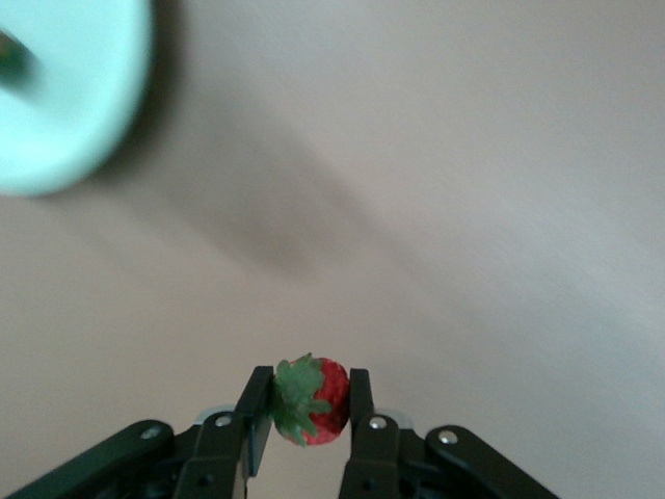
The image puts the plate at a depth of 23.2 centimetres.
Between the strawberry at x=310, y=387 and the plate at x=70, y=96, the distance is 22.1 centimetres.
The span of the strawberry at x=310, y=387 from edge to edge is 2.8 centimetres.
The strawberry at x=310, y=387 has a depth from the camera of 14.0 centimetres.
